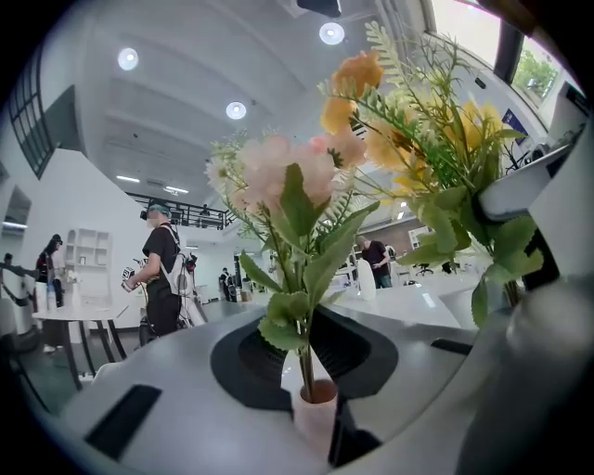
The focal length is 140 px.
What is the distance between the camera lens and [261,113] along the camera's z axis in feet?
11.289

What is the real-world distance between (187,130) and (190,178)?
2.048 m

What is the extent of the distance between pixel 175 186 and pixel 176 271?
21.102 ft

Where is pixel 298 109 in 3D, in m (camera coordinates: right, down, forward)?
(0.011, -3.859, 3.399)

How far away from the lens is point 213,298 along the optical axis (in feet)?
12.985

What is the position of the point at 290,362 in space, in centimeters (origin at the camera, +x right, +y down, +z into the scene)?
(-1.7, 30.9, 27.4)

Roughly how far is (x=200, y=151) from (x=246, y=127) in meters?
1.848

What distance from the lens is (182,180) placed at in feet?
15.064

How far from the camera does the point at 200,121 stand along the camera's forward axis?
3066 millimetres

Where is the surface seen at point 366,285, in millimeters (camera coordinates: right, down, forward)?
(327, 235, 614)

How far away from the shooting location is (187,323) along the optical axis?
2.351ft

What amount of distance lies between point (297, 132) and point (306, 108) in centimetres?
80.5

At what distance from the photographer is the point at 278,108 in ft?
11.111

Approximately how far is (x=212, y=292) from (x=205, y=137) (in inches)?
203.05

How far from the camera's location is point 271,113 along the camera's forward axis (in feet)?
11.507

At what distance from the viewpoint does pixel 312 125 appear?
3.498 meters

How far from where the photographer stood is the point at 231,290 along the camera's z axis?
427.3 cm
